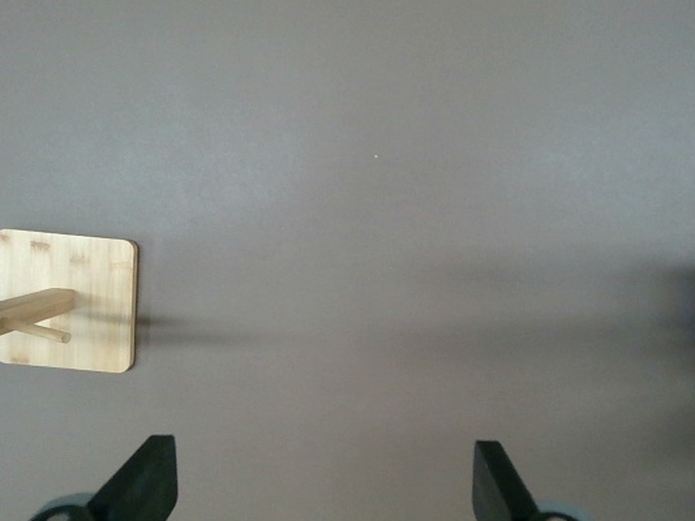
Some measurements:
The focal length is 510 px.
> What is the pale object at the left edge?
It is a wooden stand with a rounded-corner base and pegs.
> Estimate, in the real 3D scene, the distance from the spot at column 570, row 196 to the spot at column 94, row 18. [cm]
Approx. 58.5 cm.
> Straight-line distance, the peg stand @ column 65, row 301 to the spot at column 292, row 344, in cm?
Approx. 26.3 cm.
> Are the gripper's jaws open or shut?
Open
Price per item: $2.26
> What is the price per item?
$2.26
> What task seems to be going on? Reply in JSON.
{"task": "unclear; the gripper is over a grey surface and holds nothing visible"}
